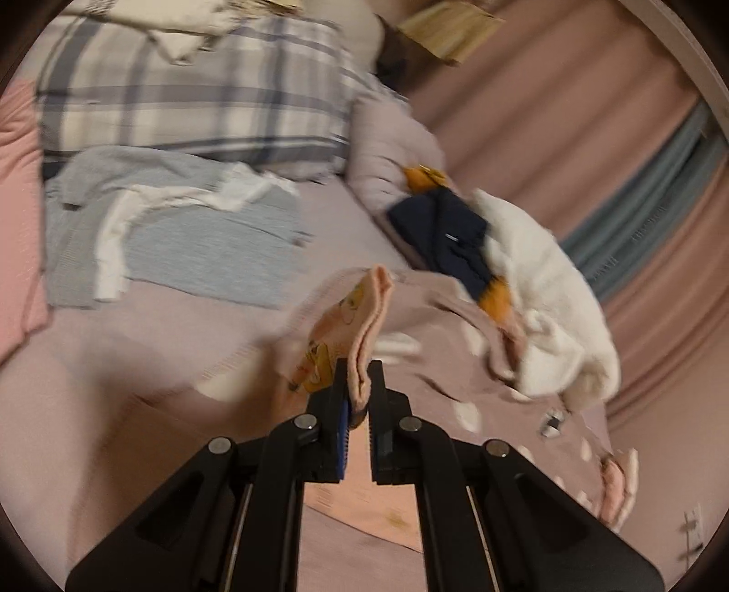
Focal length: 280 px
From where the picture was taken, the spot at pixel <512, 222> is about fifty-five centimetres away.
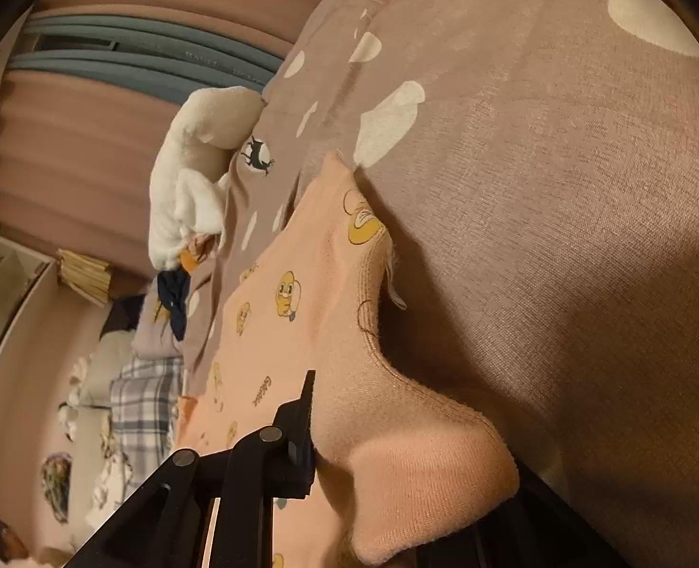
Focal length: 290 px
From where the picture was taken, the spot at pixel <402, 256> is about ten centimetres away.
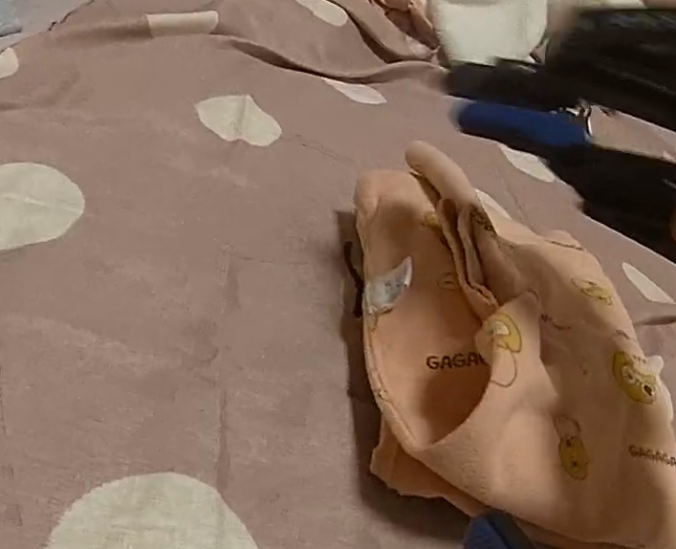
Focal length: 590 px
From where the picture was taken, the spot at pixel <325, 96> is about fifty centimetres away.
